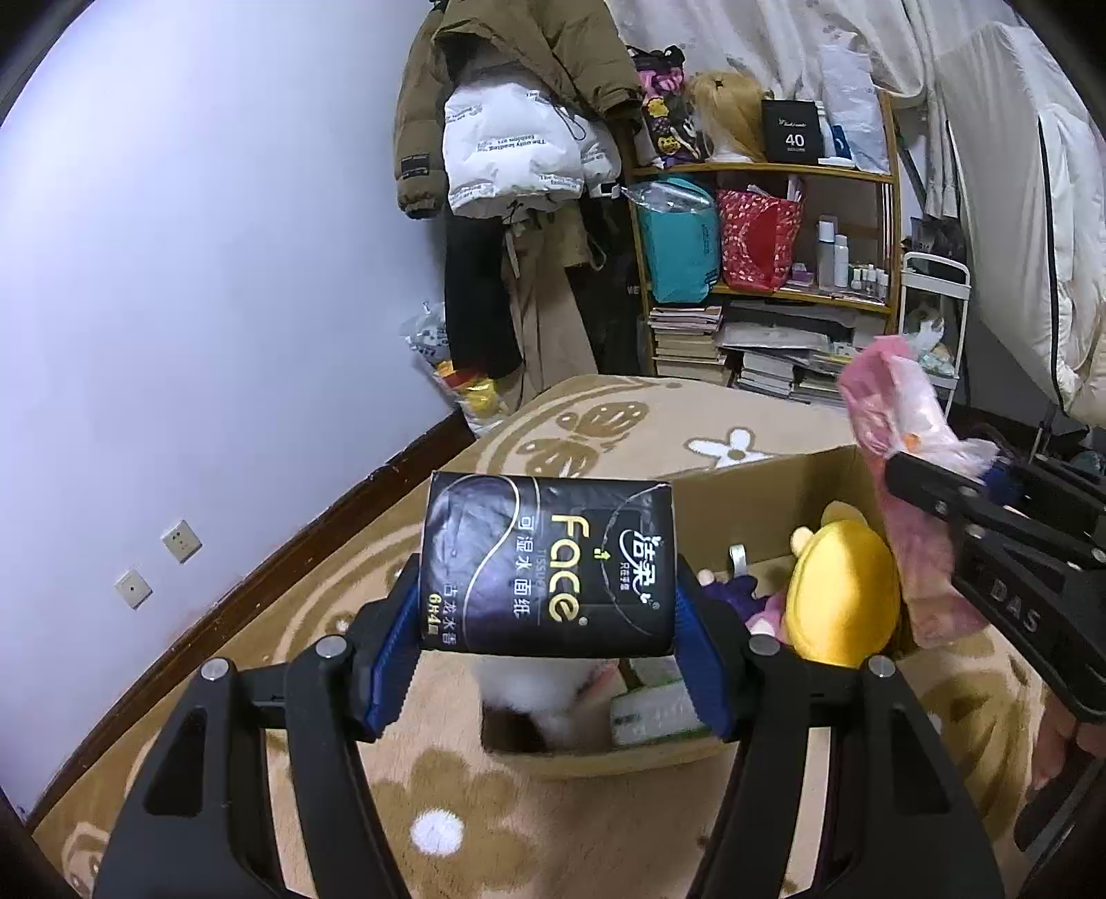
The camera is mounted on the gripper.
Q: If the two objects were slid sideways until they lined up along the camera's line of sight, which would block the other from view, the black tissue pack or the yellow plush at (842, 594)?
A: the black tissue pack
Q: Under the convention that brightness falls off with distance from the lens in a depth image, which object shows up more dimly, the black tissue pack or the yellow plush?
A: the yellow plush
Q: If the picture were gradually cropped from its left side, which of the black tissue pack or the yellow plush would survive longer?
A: the yellow plush
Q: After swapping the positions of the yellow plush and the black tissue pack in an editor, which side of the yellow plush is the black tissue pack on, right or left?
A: right
